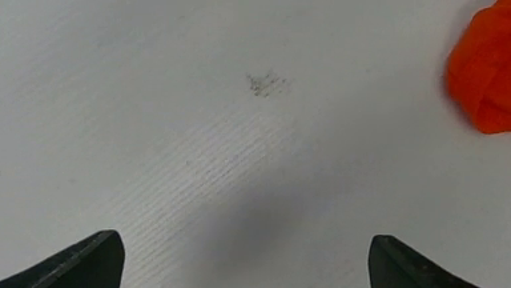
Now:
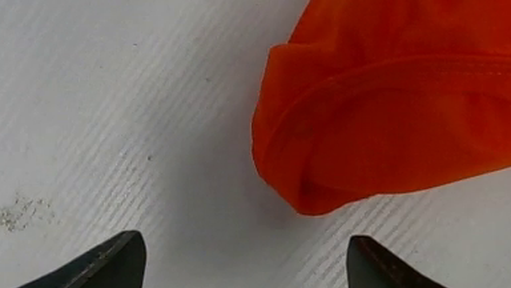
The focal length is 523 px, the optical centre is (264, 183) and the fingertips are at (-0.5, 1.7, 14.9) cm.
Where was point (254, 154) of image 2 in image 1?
[449, 75]
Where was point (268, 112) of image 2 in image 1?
[469, 47]
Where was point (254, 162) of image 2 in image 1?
[446, 82]
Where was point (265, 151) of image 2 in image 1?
[460, 71]
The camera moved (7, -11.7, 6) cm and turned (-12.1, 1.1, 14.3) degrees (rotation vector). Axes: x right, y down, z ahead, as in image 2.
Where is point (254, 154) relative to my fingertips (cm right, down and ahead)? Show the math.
Same point in image 1: (449, 75)
Lens distortion: small
Corrected for the turn = (449, 75) rotated by (12.1, -1.1, -14.3) degrees = (403, -91)
Disparity in y = -91 − 154 = -245 px
Pixels from centre = -91 − 183 = -274 px
Depth = (focal length × move down − pixels from centre × move ahead) ÷ disparity = (523 × (-11.7) − (-274) × 6) ÷ (-245) = (-6119.1 − (-1644)) ÷ (-245) = -4475.1 ÷ (-245) = 18.3 cm
Right of the camera = (x − centre x) × depth ÷ focal length = (254 − 264) × 18.3 ÷ 523 = -0.3 cm
Down from the camera = (y − centre y) × depth ÷ focal length = (154 − 183) × 18.3 ÷ 523 = -1.0 cm
From the fingertips = (right, down, depth) − fingertips = (-0.3, -1.0, 18.3) − (-0.5, 1.7, 14.9) = (0.2, -2.7, 3.4) cm
If I closed now, would that point be between the fingertips? no
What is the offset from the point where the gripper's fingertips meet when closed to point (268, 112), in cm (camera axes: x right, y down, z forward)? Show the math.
Same point in image 1: (469, 47)
Lens distortion: small
Corrected for the turn = (469, 47) rotated by (12.1, -1.1, -14.3) degrees = (418, -129)
Disparity in y = -129 − 112 = -241 px
Pixels from centre = -129 − 183 = -312 px
Depth = (focal length × move down − pixels from centre × move ahead) ÷ disparity = (523 × (-11.7) − (-312) × 6) ÷ (-241) = (-6119.1 − (-1872)) ÷ (-241) = -4247.1 ÷ (-241) = 17.6 cm
Right of the camera = (x − centre x) × depth ÷ focal length = (268 − 264) × 17.6 ÷ 523 = 0.1 cm
Down from the camera = (y − centre y) × depth ÷ focal length = (112 − 183) × 17.6 ÷ 523 = -2.4 cm
From the fingertips = (right, down, depth) − fingertips = (0.1, -2.4, 17.6) − (-0.5, 1.7, 14.9) = (0.6, -4.1, 2.7) cm
If I closed now, would that point be between the fingertips? no
